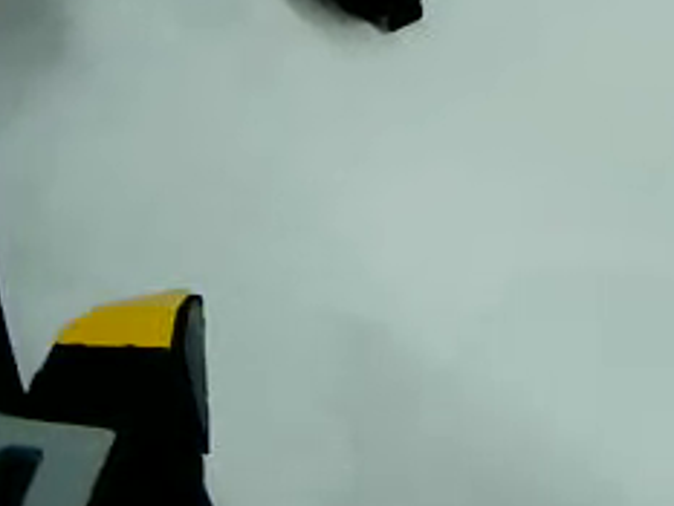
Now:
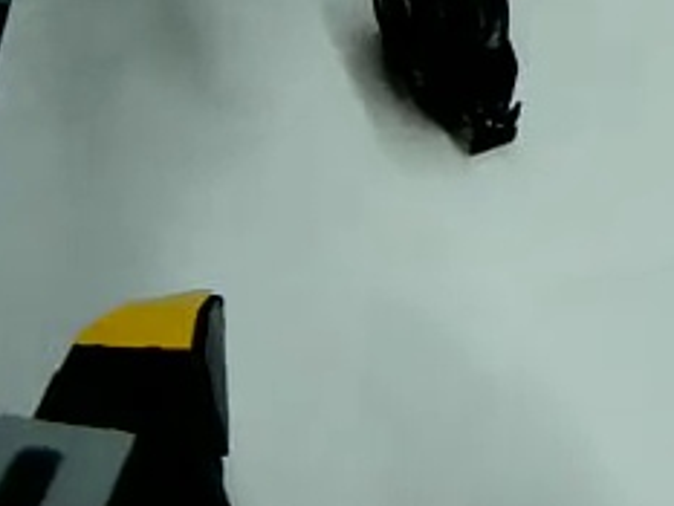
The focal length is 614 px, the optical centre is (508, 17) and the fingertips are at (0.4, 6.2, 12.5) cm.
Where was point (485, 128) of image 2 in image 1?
[397, 10]
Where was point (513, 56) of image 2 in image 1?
out of view
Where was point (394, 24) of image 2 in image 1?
out of view
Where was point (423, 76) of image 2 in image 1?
out of view
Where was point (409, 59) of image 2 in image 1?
out of view
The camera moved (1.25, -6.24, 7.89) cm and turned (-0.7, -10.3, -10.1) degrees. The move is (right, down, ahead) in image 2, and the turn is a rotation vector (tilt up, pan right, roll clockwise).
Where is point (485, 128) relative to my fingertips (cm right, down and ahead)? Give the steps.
Same point in image 1: (397, 10)
Lens distortion: small
Corrected for the turn = (397, 10) rotated by (0.7, 10.3, 10.1) degrees = (512, -7)
Disparity in y = -7 − 128 = -135 px
Pixels from centre = -7 − 17 = -24 px
Depth = (focal length × move down − pixels from centre × move ahead) / disparity = (614 × (-6.24) − (-24) × 7.89) / (-135) = (-3831.36 − (-189.36)) / (-135) = -3642 / (-135) = 27.0 cm
Right of the camera = (x − centre x) × depth / focal length = (485 − 508) × 27.0 / 614 = -1.0 cm
Down from the camera = (y − centre y) × depth / focal length = (128 − 17) × 27.0 / 614 = 4.9 cm
From the fingertips = (right, down, depth) − fingertips = (-1.0, 4.9, 27.0) − (0.4, 6.2, 12.5) = (-1.4, -1.3, 14.5) cm
Between the fingers? no
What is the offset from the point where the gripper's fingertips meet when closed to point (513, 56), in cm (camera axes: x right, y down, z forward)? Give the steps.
Same point in image 1: out of view, so can't triangulate
Depth by eye ≈ 27.8 cm
Right of the camera = (x − centre x) × depth / focal length = (513 − 508) × 27.8 / 614 = 0.2 cm
Down from the camera = (y − centre y) × depth / focal length = (56 − 17) × 27.8 / 614 = 1.8 cm
From the fingertips = (right, down, depth) − fingertips = (0.2, 1.8, 27.8) − (0.4, 6.2, 12.5) = (-0.2, -4.4, 15.3) cm
Between the fingers? no
